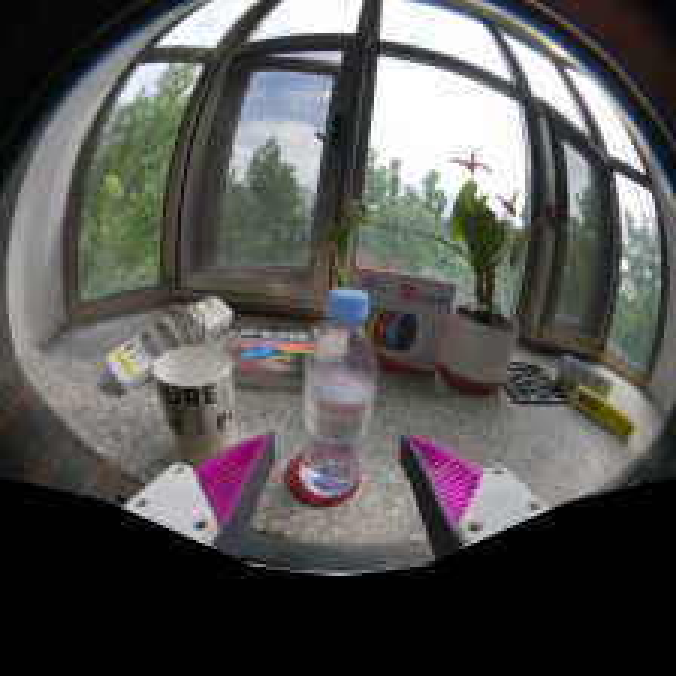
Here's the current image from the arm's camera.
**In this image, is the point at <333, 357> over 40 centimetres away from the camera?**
No.

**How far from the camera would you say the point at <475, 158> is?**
Around 41.2 centimetres.

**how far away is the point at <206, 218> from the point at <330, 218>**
Close to 45.1 centimetres.

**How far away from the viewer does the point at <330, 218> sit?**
The point at <330, 218> sits about 69.2 centimetres away.

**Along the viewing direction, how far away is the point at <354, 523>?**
Looks like 22.4 centimetres.

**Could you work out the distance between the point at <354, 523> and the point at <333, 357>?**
Looks like 18.2 centimetres.

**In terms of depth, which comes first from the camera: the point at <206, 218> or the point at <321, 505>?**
The point at <321, 505> is in front.

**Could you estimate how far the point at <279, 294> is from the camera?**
Close to 78.8 centimetres.

